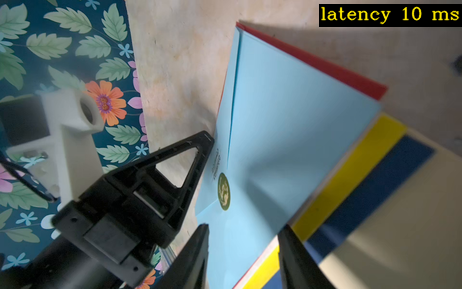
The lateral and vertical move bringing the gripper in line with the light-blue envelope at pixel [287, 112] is 2.6 cm right and 6.1 cm up.
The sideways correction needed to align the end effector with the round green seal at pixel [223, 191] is 1.5 cm left.
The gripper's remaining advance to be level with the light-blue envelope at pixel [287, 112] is 2.4 cm.
